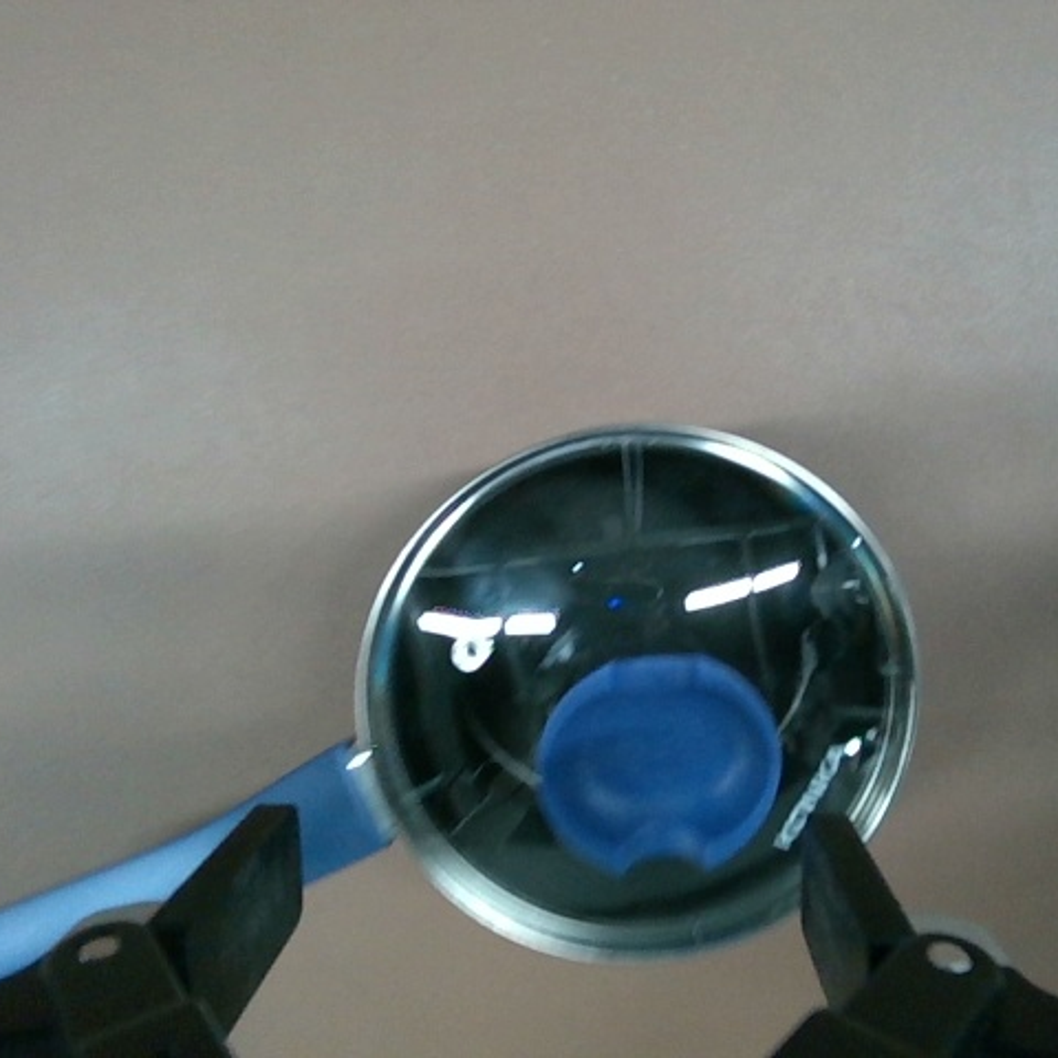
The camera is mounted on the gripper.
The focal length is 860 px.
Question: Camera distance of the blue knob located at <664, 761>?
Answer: 21.4 centimetres

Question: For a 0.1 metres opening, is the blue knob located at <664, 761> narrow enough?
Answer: Yes

